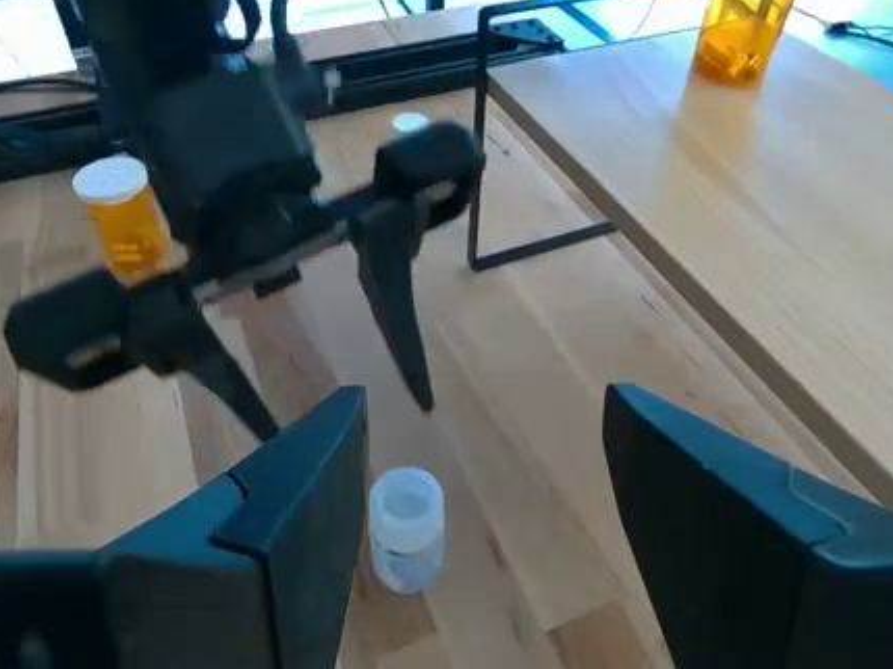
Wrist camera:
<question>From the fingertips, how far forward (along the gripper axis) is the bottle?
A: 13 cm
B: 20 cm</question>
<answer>A</answer>
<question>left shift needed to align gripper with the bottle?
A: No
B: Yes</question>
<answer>B</answer>
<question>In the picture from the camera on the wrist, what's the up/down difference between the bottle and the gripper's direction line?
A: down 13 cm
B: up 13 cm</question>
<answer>A</answer>
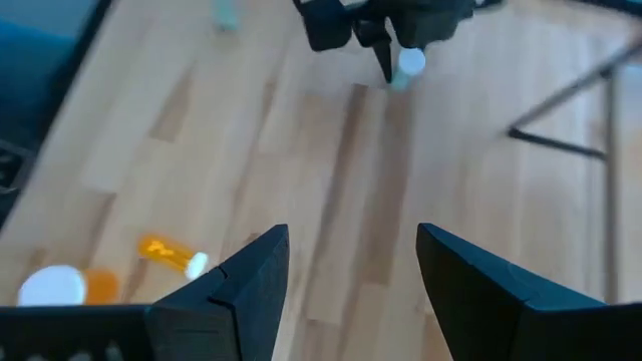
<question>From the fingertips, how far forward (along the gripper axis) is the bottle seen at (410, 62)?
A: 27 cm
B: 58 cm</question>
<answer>A</answer>
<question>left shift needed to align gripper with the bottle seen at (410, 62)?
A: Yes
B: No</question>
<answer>B</answer>
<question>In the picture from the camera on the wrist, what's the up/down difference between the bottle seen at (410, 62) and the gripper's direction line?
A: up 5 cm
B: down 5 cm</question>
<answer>A</answer>
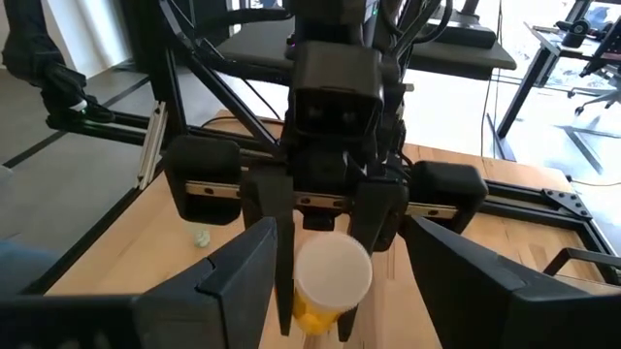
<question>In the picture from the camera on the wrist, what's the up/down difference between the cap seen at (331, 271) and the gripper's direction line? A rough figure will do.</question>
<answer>Down 1 cm</answer>
